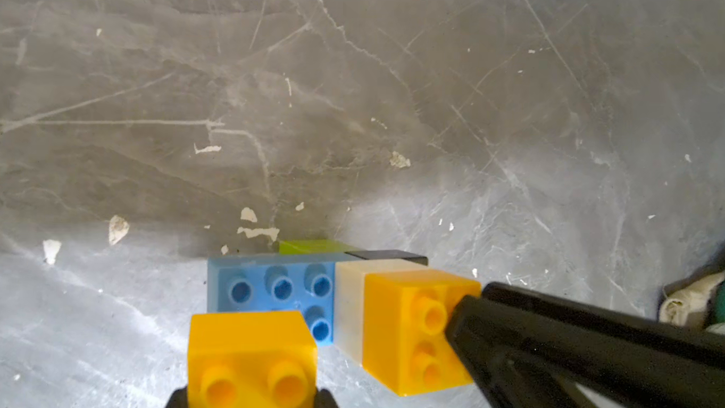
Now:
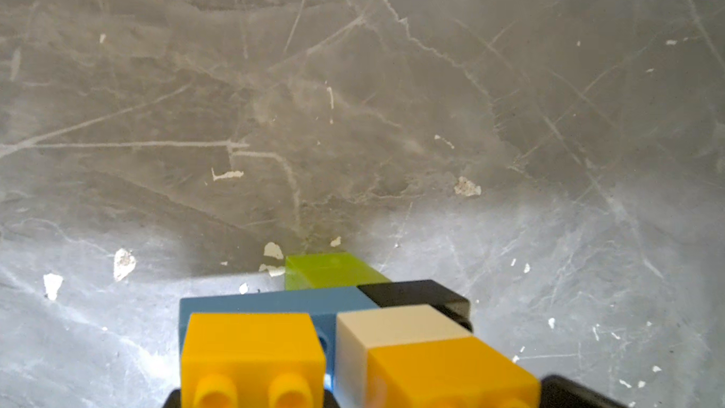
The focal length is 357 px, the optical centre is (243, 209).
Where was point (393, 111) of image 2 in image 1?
[338, 98]
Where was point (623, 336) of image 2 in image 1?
[529, 282]
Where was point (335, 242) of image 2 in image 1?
[300, 207]
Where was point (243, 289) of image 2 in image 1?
[224, 249]
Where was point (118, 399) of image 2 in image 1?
[113, 359]
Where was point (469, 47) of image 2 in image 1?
[391, 50]
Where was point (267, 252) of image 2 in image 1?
[243, 216]
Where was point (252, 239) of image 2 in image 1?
[230, 205]
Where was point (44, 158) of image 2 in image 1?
[46, 133]
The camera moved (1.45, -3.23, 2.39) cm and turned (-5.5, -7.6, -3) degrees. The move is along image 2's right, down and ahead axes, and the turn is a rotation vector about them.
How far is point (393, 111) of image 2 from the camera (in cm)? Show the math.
Same point in image 1: (338, 98)
Lens distortion: small, but non-square pixels can throw off triangulation
Depth ≈ 16.4 cm
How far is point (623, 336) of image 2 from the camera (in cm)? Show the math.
Same point in image 1: (529, 282)
Lens distortion: small
Corrected for the turn = (529, 282) rotated by (5.5, 7.6, 3) degrees = (606, 271)
Parallax in y = 271 - 336 = -65 px
Pixels from centre = 271 - 209 = 62 px
Depth = (focal length · move down - pixels from centre · move ahead) / parallax = (357 · (-3.23) - 62 · 2.39) / (-65) = (-1153.11 - 148.18) / (-65) = -1301.29 / (-65) = 20.0 cm
